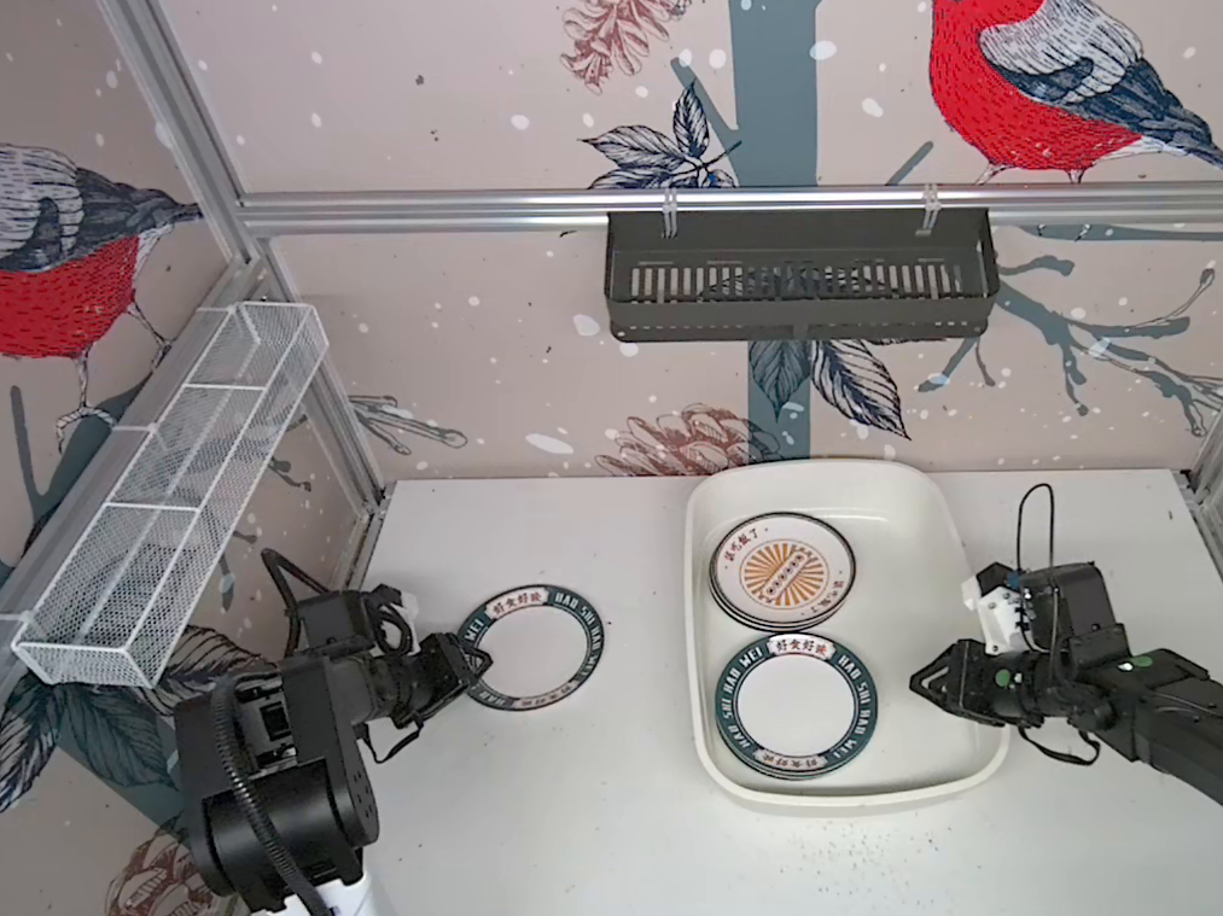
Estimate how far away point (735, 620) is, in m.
1.067
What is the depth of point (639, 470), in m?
1.273
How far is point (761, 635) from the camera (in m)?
1.047
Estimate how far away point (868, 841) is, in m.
0.905
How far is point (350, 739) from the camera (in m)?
0.578
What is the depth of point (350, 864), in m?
0.545
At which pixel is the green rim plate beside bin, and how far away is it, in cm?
(799, 705), 98.8 cm
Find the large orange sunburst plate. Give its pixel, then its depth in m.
(775, 570), 1.108 m
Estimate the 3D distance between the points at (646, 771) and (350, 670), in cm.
34.2
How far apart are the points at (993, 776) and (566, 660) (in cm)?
49.6
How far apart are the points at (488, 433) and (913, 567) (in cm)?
60.8
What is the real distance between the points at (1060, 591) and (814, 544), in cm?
46.8
